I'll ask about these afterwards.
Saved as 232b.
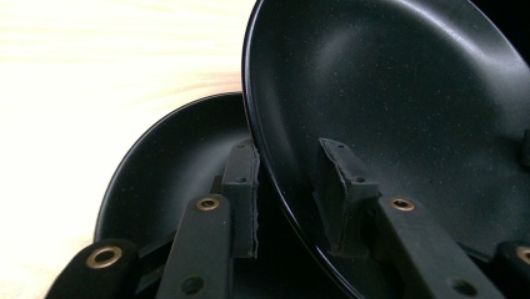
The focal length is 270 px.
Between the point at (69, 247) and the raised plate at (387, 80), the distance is 8.6 in.
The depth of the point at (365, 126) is 6.2 in.
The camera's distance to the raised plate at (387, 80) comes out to 6.9 in.
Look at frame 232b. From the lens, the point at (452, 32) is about 7.7 in away.
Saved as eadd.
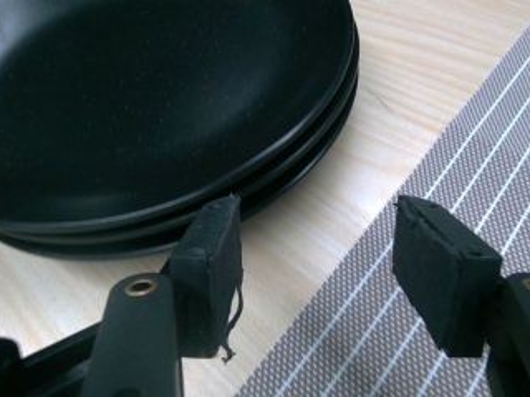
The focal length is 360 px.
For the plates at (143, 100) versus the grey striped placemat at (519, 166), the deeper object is the plates.
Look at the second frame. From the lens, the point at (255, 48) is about 7.8 in away.
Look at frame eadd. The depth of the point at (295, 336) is 5.5 in.
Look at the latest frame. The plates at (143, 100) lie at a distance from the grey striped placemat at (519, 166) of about 7.4 in.
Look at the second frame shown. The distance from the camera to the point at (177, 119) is 7.2 in.
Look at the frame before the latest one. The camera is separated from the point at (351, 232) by 3.0 in.
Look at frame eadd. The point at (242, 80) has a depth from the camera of 7.5 in.
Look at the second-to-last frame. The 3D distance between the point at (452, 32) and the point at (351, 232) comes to 7.7 in.
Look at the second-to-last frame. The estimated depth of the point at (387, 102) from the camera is 6.7 in.
